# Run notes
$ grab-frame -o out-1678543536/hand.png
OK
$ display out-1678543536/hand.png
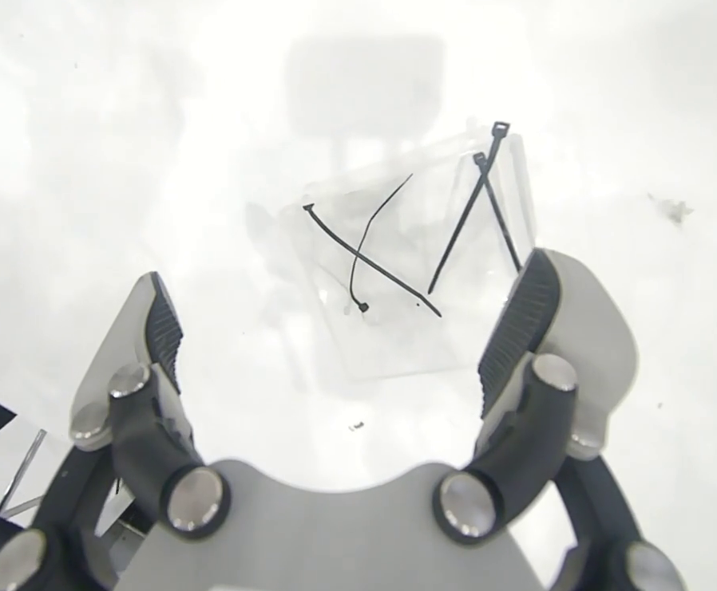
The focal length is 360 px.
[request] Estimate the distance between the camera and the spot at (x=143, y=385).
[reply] roughly 3.2 inches
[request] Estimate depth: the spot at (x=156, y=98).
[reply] roughly 6.4 inches
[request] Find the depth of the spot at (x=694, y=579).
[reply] roughly 10.4 inches
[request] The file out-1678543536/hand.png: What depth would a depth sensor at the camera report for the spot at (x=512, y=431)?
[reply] roughly 2.8 inches
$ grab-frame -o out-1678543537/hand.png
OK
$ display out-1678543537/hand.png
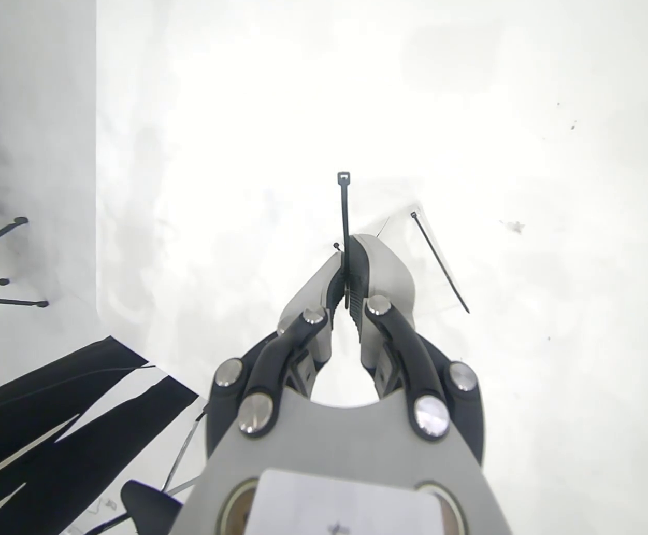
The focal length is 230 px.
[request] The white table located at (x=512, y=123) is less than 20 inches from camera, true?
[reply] yep
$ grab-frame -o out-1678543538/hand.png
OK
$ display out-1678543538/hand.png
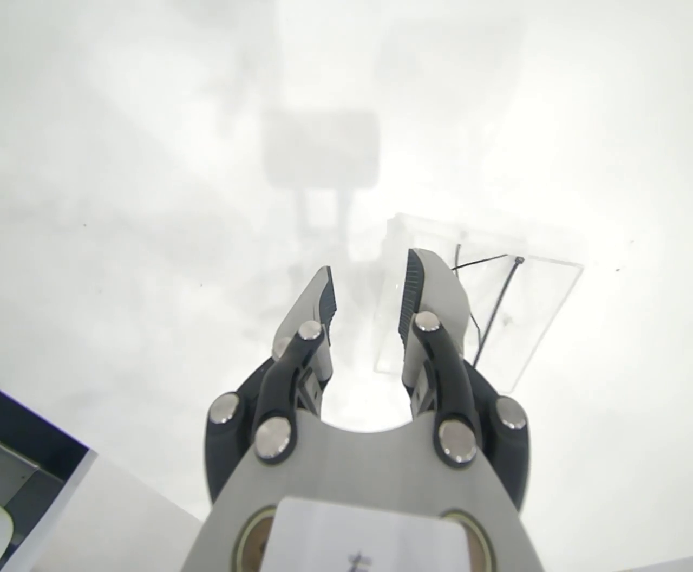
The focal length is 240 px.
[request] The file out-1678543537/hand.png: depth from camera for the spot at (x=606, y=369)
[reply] roughly 7.2 inches
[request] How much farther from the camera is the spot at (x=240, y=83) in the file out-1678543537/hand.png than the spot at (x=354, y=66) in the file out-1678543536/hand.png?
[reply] 3.7 inches
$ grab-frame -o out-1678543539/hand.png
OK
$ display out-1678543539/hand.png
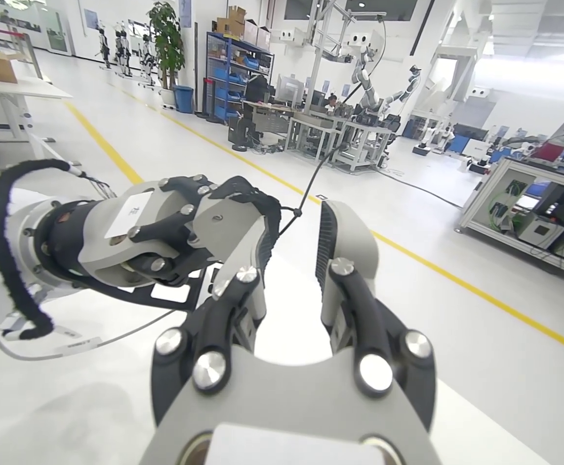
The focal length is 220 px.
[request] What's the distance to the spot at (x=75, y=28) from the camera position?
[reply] roughly 193.9 inches
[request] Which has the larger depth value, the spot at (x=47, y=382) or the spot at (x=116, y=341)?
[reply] the spot at (x=116, y=341)
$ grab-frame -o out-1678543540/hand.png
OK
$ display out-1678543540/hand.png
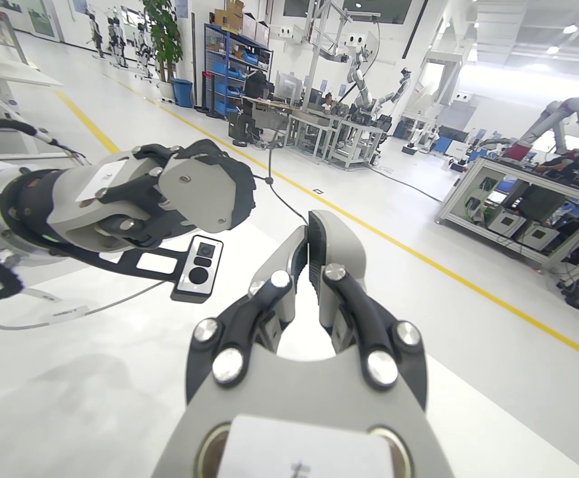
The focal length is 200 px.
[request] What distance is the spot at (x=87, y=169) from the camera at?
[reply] roughly 5.8 inches
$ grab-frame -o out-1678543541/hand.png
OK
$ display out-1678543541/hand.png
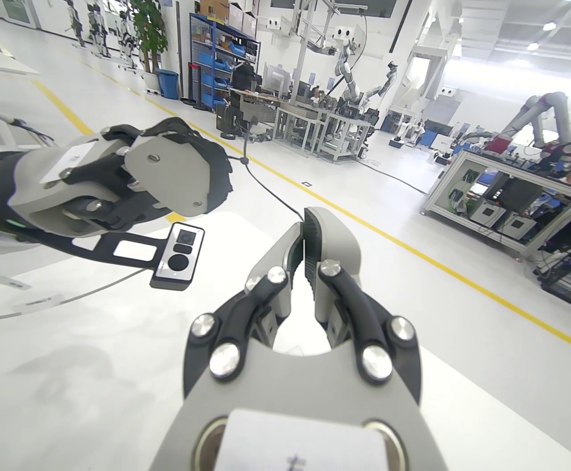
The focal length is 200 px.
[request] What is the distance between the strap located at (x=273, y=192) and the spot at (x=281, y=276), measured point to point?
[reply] roughly 88.0 inches
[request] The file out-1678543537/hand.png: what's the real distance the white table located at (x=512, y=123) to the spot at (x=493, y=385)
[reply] roughly 9.4 inches
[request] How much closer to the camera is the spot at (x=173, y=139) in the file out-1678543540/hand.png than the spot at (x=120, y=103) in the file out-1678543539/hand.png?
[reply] 57.2 inches
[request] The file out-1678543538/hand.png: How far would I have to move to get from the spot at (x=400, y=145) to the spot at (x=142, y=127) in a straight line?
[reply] roughly 5.8 inches
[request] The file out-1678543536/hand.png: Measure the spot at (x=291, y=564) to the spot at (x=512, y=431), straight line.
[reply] roughly 1.7 inches
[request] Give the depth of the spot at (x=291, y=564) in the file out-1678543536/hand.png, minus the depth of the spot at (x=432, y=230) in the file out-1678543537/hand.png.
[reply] -5.9 inches
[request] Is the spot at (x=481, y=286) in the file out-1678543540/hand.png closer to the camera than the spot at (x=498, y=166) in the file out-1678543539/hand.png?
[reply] yep
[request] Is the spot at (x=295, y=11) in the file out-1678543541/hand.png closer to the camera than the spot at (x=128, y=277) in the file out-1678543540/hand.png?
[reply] nope
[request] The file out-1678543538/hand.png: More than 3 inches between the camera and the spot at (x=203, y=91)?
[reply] yep
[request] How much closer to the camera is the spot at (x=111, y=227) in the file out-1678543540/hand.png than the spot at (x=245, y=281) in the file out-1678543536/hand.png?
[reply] 3.5 inches
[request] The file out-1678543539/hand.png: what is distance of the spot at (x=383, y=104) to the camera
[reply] roughly 139.3 inches
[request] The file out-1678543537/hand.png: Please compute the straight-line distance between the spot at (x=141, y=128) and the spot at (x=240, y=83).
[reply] roughly 6.2 inches
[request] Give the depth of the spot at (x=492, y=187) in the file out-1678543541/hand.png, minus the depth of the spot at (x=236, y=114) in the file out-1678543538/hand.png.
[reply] 99.4 inches
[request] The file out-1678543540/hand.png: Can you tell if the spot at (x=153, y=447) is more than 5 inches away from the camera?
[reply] yep
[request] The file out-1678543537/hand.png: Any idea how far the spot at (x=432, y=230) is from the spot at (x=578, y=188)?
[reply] roughly 4.3 inches
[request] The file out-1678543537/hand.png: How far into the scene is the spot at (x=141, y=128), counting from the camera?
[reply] roughly 11.9 inches
